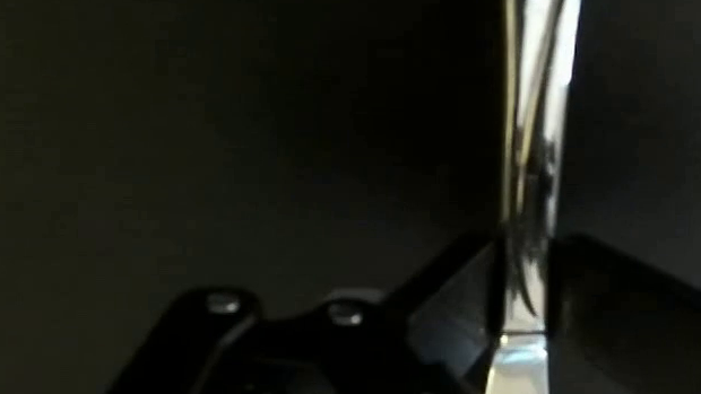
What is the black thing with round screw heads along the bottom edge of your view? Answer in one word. Gripper
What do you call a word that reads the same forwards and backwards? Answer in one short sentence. It is called a palindrome.
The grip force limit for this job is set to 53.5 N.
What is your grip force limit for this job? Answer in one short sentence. The grip force limit is 53.5 N.
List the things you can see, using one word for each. gripper, utensil
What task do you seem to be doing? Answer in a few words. Handling a shiny metal object
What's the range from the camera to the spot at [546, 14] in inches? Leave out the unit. 6.0
